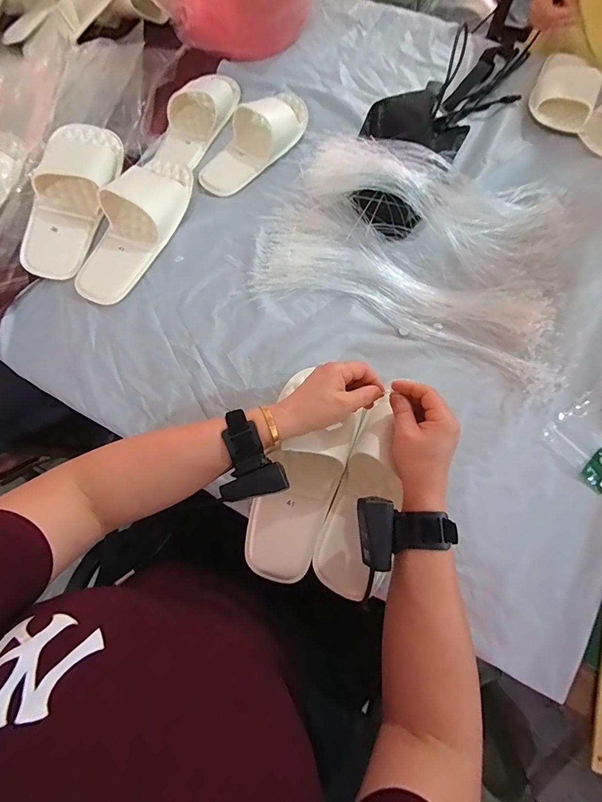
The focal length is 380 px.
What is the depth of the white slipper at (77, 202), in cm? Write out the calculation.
Edges: (95, 125), (33, 276)
True size across the view ≈ 25.9 cm
Size in pixels = √((95 - 33)² + (276 - 125)²) = 163 px
Distance from the camera = focal length · true size / size in pixels = 380 · 25.9 / 163 = 60.4 cm
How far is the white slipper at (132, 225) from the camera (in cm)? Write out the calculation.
Edges: (155, 161), (113, 304)
True size across the view ≈ 23.3 cm
Size in pixels = √((155 - 113)² + (304 - 161)²) = 149 px
Distance from the camera = focal length · true size / size in pixels = 380 · 23.3 / 149 = 59.4 cm
